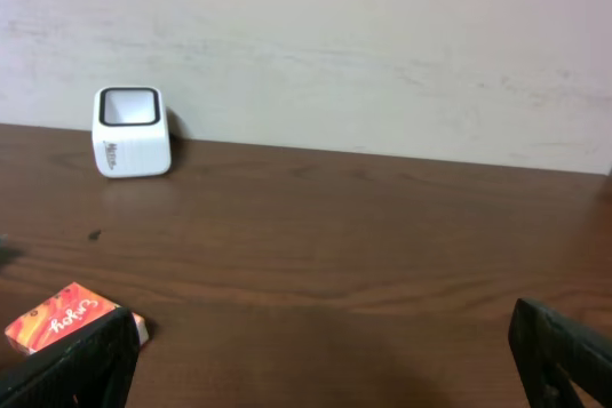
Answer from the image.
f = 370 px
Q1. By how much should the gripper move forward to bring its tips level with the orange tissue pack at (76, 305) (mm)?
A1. ~134 mm

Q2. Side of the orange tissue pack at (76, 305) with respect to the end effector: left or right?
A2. left

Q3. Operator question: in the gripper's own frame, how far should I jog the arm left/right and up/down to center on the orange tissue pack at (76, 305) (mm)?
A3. left: 172 mm and down: 106 mm

